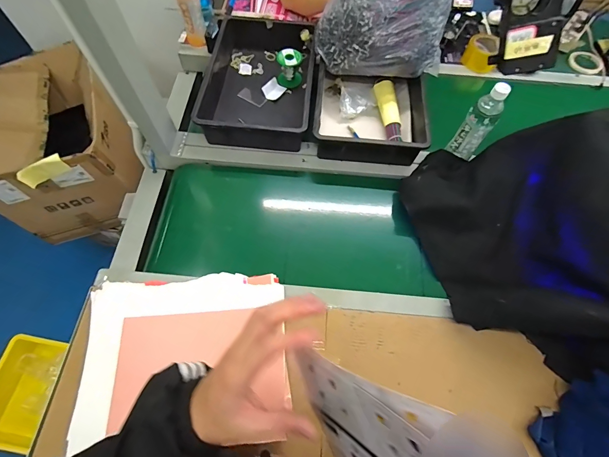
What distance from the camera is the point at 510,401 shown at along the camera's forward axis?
583 millimetres

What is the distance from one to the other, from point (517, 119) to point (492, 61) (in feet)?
2.178

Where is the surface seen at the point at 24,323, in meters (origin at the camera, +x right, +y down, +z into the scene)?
(-1.650, 0.561, 1.856)

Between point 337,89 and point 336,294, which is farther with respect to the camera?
point 337,89

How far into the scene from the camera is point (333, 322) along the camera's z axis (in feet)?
2.076

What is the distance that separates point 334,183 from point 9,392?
3.752 ft

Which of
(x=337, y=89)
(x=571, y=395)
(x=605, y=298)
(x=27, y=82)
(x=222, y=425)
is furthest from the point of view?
(x=27, y=82)

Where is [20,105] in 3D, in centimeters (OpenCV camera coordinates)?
(-97.4, -41.9, 110.0)

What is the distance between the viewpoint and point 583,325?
0.530 meters

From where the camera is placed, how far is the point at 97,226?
3.784 ft

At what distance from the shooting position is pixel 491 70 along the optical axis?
0.983m

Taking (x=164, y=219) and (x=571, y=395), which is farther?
(x=164, y=219)

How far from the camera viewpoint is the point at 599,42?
3.331ft

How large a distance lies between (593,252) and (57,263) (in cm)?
237.5

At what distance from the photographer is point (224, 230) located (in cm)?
74.8

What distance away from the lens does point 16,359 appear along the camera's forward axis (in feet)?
3.089

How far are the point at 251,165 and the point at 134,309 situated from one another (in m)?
0.433

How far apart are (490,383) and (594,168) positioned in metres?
0.433

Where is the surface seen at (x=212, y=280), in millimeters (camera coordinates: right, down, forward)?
(-190, 107, 655)

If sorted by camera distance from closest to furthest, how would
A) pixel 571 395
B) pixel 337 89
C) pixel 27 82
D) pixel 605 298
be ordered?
pixel 605 298 < pixel 571 395 < pixel 337 89 < pixel 27 82

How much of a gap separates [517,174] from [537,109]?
470mm

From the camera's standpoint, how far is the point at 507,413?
572 millimetres
